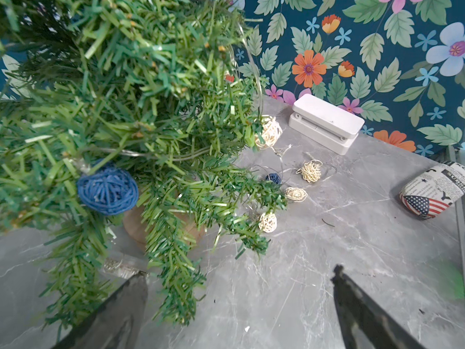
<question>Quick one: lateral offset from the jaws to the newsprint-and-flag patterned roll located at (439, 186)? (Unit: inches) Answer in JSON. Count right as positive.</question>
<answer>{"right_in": 13.1}</answer>
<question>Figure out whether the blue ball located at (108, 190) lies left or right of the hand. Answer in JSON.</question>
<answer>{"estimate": "left"}</answer>
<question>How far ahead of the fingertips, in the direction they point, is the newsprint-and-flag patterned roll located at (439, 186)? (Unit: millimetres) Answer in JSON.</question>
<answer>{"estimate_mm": 238}</answer>
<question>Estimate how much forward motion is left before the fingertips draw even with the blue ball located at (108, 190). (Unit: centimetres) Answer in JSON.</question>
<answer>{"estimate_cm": 3.2}</answer>
